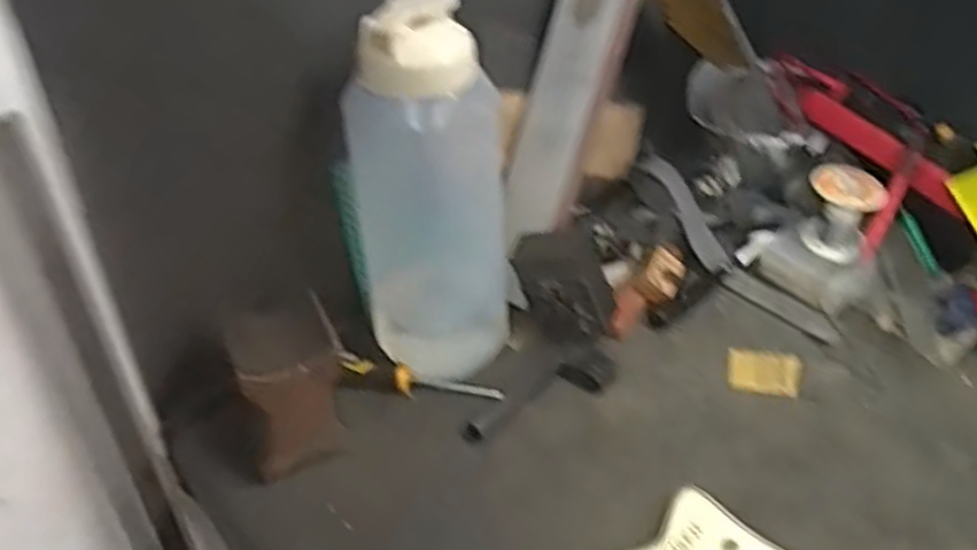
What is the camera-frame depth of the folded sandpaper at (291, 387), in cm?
54.0
